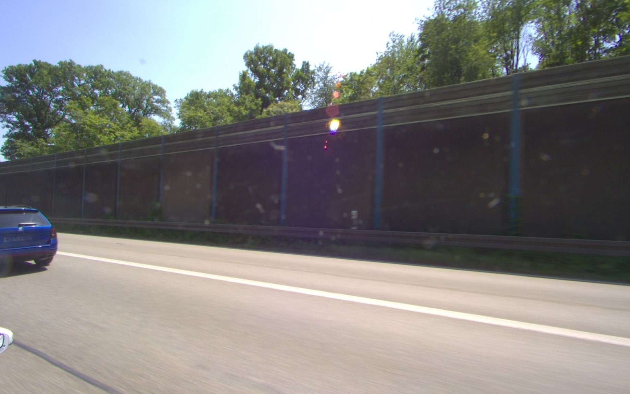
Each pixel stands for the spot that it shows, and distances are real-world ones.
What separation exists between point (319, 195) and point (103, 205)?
50.1ft

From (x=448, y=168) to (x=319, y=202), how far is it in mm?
4630

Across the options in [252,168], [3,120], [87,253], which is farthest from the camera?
[3,120]

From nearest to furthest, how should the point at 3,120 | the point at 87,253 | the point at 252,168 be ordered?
the point at 87,253
the point at 252,168
the point at 3,120

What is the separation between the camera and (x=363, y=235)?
10.3 metres

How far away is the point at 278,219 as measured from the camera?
13.6 meters

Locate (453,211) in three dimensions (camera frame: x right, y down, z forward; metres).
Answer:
(4.19, 0.41, 10.22)

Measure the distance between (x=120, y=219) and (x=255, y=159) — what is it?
9.74 metres

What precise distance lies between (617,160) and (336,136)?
25.8 feet

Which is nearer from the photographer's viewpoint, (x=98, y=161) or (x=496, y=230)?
(x=496, y=230)

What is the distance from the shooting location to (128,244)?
41.8ft

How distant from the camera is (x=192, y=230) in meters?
14.1

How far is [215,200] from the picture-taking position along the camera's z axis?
15.6 metres

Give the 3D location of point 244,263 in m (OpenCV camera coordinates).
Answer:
(-1.82, 1.66, 8.62)

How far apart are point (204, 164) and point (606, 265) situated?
48.5 ft

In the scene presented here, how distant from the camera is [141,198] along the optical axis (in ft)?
60.2

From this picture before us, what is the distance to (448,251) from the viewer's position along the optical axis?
30.2 feet

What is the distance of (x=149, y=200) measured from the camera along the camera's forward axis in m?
18.1

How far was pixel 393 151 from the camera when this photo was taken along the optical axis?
11.3m

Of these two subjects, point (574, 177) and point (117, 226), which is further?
point (117, 226)

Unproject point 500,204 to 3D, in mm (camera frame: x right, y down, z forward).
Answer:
(5241, 190, 9598)

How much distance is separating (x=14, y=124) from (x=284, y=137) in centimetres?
6656

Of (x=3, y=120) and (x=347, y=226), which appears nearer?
(x=347, y=226)
